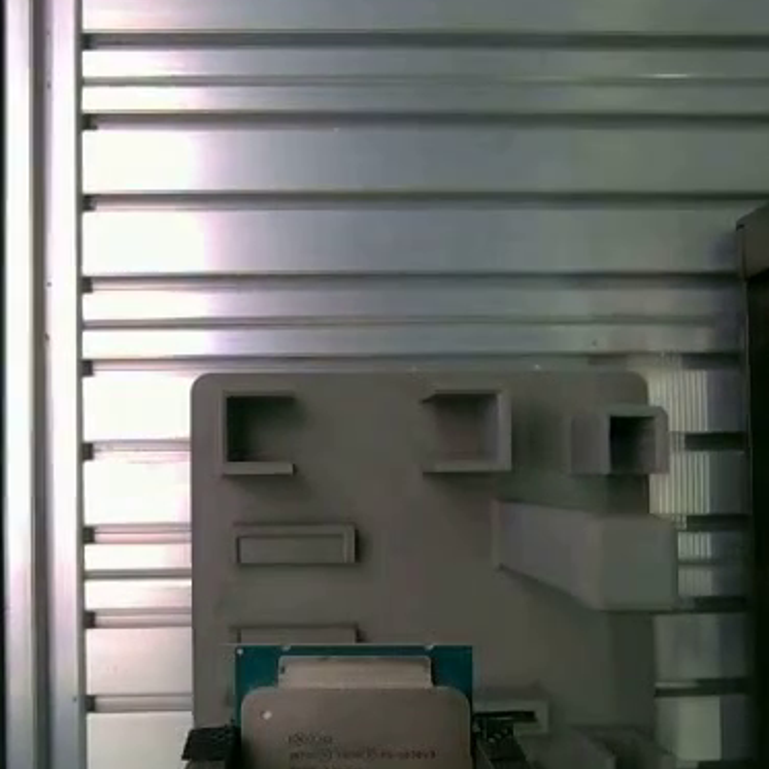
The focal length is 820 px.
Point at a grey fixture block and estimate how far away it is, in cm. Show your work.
Position in the image: (611, 559)
Endpoints: (581, 601), (589, 511)
Size in pixels = √((589 − 581)² + (601 − 511)²) = 90 px
True size ≈ 2.8 cm
Depth = focal length × true size ÷ size in pixels = 820 × 2.8 ÷ 90 = 25.5 cm
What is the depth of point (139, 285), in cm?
39.4
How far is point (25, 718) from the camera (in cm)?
38.3
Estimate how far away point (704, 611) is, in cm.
39.5
